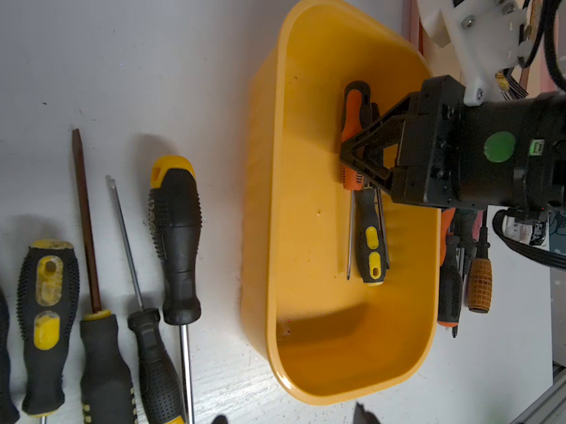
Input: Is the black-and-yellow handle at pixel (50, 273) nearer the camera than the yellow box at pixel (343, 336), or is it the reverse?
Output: The black-and-yellow handle.
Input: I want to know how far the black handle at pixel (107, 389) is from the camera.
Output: 16.8 centimetres.
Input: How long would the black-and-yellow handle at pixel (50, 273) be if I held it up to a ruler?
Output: 8.3 centimetres.
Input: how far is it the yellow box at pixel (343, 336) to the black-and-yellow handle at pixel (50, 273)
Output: 22.0 centimetres.
